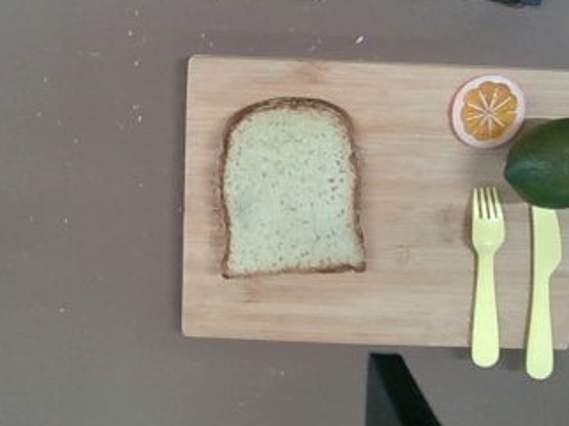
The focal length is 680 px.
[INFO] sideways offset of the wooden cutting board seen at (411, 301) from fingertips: 175mm right
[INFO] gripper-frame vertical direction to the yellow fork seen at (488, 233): down
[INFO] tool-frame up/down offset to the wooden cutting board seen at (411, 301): 137mm down
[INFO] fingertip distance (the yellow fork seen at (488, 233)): 439mm
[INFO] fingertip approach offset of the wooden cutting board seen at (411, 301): 387mm
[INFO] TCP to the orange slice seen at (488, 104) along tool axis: 363mm
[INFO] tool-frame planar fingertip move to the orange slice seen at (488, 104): 223mm right / 30mm up
